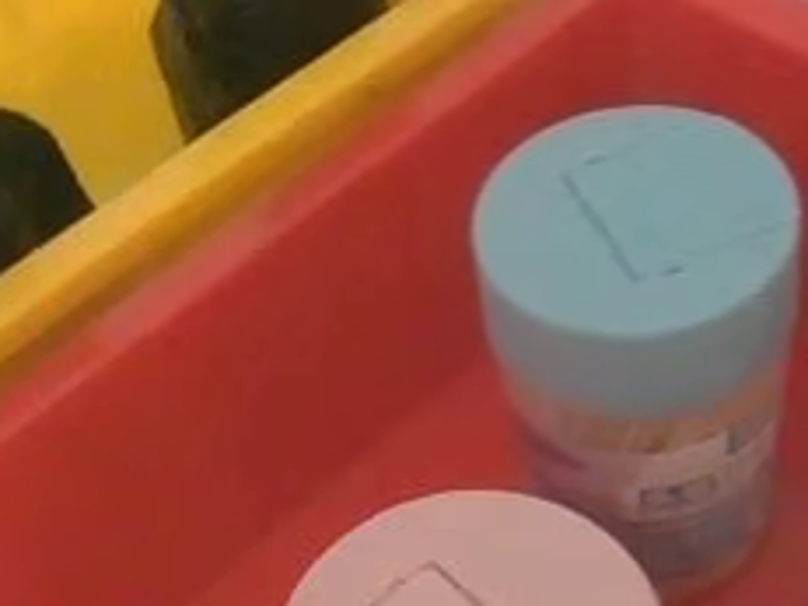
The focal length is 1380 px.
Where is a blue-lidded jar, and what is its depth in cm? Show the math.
Location: (641, 225)
Edge pixels: (494, 350), (785, 350)
Span in the image = 785 - 494 = 291 px
True span ≈ 4.3 cm
Depth = focal length × true span / span in the image = 1380 × 4.3 / 291 = 20.4 cm
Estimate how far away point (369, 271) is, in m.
0.261
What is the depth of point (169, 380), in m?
0.240
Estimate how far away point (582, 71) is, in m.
0.273
